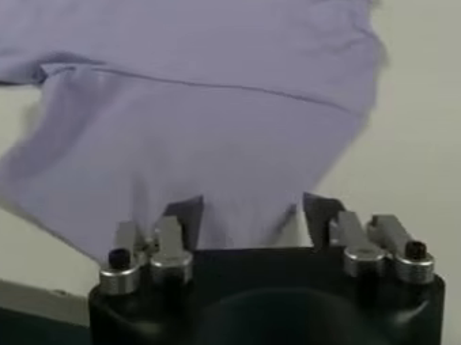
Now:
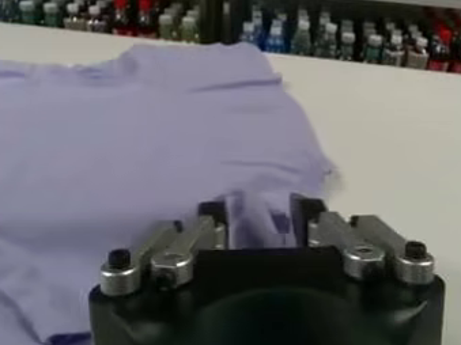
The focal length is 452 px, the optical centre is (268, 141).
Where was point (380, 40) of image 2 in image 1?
out of view
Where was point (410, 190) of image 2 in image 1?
[403, 34]
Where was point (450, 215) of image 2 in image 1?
[431, 48]
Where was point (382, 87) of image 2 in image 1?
out of view
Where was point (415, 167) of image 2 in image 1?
[410, 22]
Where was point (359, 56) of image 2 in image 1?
out of view
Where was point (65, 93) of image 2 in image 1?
out of view
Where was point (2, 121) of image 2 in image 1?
out of view
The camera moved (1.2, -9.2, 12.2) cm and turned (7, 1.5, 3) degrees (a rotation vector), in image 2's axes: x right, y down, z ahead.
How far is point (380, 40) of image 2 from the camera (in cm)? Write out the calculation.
In image 1: out of view, so can't triangulate
Depth ≈ 132.8 cm
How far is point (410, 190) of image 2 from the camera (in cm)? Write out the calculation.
In image 1: (403, 34)
Lens distortion: small
Corrected for the turn = (403, 34) rotated by (-7, -1.5, -3) degrees = (383, 85)
Parallax in y = 85 - 190 = -105 px
Pixels from centre = 85 - 141 = -56 px
Depth = (focal length * move down - pixels from centre * move ahead) / parallax = (452 * (-9.2) - (-56) * 12.2) / (-105) = (-4158.4 - (-683.2)) / (-105) = -3475.2 / (-105) = 33.1 cm
